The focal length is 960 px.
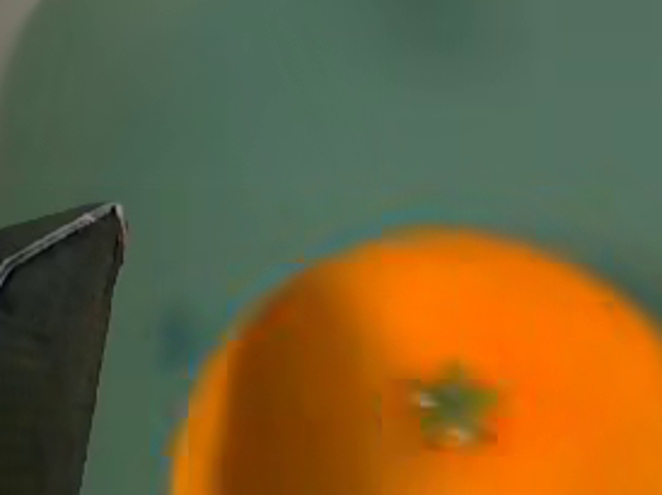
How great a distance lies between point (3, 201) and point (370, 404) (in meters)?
0.116

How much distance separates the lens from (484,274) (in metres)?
0.133

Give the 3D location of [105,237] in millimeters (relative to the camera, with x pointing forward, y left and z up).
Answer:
(96, 22, 1)

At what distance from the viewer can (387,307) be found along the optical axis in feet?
0.442

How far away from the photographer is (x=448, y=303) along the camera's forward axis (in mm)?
133

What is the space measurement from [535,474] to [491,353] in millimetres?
16

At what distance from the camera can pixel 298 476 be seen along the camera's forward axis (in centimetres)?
12.6

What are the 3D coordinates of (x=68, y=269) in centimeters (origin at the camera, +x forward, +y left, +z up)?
(8.6, 2.3, -0.2)

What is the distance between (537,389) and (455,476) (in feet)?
0.051

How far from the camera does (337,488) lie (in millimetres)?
124

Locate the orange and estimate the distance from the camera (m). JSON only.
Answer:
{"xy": [443, 474], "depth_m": 0.123}

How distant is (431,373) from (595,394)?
2.1cm

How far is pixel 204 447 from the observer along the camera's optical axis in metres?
0.131

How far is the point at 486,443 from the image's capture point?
123 mm

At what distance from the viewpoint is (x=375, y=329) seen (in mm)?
133
